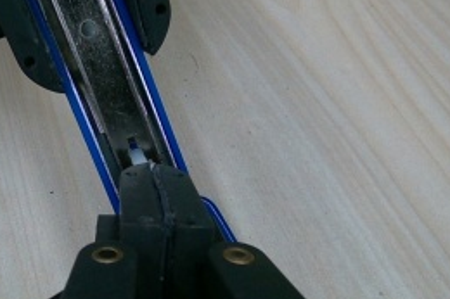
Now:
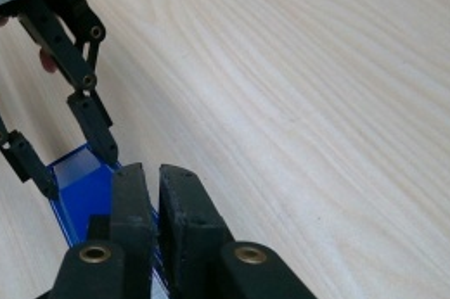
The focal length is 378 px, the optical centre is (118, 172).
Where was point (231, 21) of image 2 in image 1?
[425, 23]
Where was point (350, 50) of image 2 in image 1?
out of view
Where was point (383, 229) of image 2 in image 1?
out of view
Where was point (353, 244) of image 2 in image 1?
out of view
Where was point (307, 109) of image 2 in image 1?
out of view
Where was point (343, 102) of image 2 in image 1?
out of view
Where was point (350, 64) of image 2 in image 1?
out of view
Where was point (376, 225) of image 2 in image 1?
out of view
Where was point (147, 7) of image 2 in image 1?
out of view
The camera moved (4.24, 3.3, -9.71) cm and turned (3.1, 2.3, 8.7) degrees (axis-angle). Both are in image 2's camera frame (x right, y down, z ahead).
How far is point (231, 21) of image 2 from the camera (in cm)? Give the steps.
In image 1: (425, 23)
Lens distortion: small
With the camera's turn undone = (425, 23) rotated by (-3.1, -2.3, -8.7) degrees = (371, 9)
Disparity in x = 371 - 231 = 140 px
Pixels from centre = 371 - 118 = 253 px
Depth = (focal length * move right - pixels from centre * move ahead) / disparity = (378 * 4.24 - 253 * (-9.71)) / 140 = (1602.72 - (-2456.63)) / 140 = 4059.35 / 140 = 29.0 cm
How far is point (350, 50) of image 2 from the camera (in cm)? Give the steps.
In image 1: out of view, so can't triangulate
Estimated depth: about 25.9 cm
